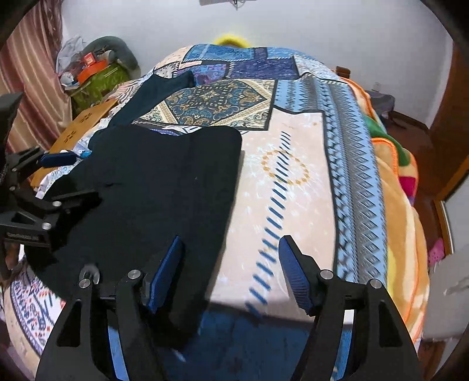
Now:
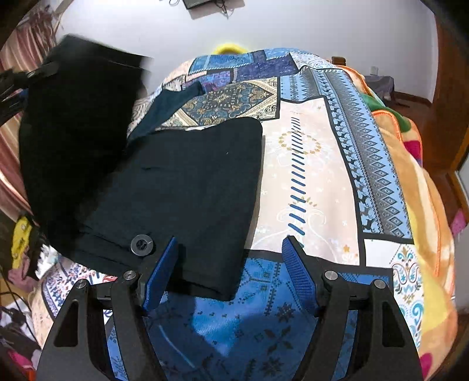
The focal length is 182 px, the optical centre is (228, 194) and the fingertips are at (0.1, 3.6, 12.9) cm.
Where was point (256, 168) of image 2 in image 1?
[228, 195]
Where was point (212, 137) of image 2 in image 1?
[185, 146]
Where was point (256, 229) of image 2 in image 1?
[217, 277]
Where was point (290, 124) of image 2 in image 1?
[278, 140]
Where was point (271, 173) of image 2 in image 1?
[245, 206]
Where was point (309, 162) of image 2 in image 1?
[292, 196]
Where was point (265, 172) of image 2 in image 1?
[238, 203]
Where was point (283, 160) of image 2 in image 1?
[262, 190]
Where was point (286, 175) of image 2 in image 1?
[262, 212]
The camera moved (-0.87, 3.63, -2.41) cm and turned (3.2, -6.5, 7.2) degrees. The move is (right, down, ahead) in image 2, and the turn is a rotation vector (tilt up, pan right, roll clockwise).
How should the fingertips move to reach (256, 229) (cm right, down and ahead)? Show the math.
In image 1: (217, 277)
Lens distortion: too large to triangulate
Estimated depth ≈ 13.6 cm
Right of the camera = (x - centre x) * depth / focal length = (256 - 228) * 13.6 / 182 = 2.1 cm
Down from the camera = (y - centre y) * depth / focal length = (229 - 194) * 13.6 / 182 = 2.6 cm
From the fingertips = (right, down, depth) - fingertips = (2.1, 2.6, 13.6) - (0.1, 3.6, 12.9) = (2.0, -1.0, 0.7) cm
If I closed now, would that point be between the fingertips? maybe
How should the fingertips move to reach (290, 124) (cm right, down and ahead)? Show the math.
In image 1: (278, 140)
Lens distortion: too large to triangulate
Estimated depth ≈ 23.8 cm
Right of the camera ≈ 8.9 cm
Down from the camera ≈ -10.1 cm
From the fingertips = (right, down, depth) - fingertips = (8.9, -10.1, 23.8) - (0.1, 3.6, 12.9) = (8.8, -13.7, 10.9) cm
If I closed now, would that point be between the fingertips? no
